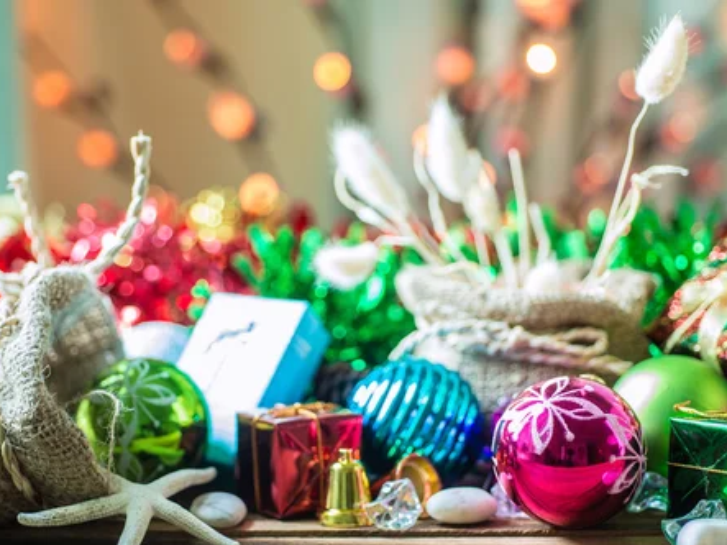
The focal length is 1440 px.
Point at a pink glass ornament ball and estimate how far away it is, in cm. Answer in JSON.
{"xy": [570, 452], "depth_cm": 46.3}
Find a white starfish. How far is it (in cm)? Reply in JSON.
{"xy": [137, 512], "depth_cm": 47.1}
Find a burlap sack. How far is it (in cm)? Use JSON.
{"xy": [524, 329], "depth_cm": 53.3}
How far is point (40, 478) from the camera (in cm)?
47.1
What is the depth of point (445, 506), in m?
0.486
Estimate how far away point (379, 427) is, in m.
0.521
